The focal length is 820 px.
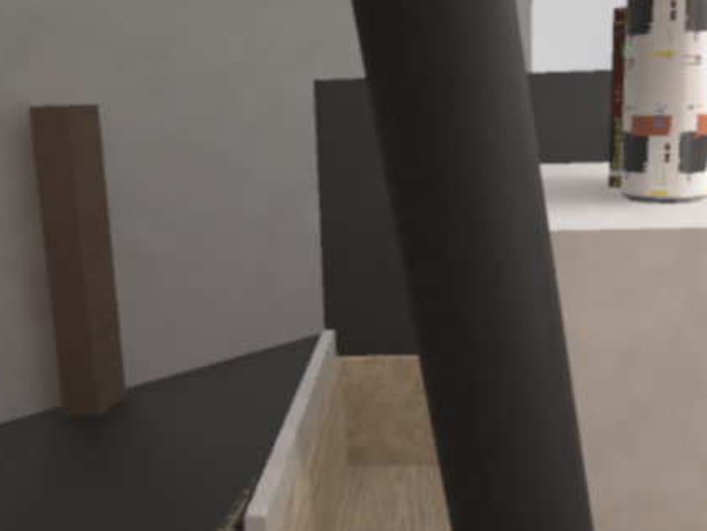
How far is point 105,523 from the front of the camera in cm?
263.4

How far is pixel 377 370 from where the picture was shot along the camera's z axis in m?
0.828

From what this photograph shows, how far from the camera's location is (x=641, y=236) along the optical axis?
40.9 centimetres

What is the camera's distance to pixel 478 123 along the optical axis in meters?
0.228

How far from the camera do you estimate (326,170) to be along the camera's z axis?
1160 mm

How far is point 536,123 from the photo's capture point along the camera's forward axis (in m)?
1.092

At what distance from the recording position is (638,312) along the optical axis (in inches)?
16.40

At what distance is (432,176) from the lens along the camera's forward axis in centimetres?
23.3

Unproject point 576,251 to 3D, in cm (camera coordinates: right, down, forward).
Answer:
(11.3, -0.7, 41.3)

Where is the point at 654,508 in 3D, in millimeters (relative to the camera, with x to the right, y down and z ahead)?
(162, 130, 437)

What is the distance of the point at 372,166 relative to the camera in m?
1.146
